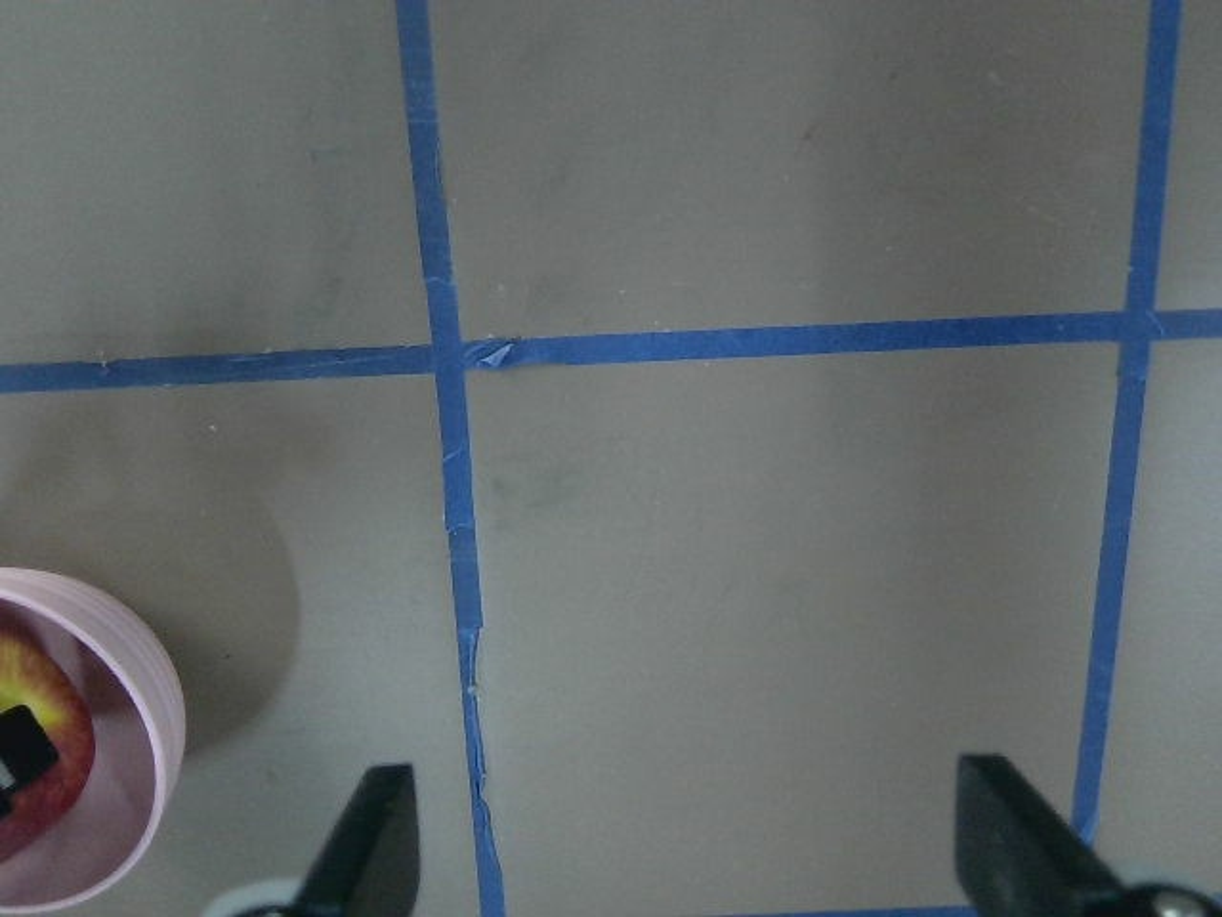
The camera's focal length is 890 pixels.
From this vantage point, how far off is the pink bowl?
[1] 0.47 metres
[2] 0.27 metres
[2] 0.27 metres
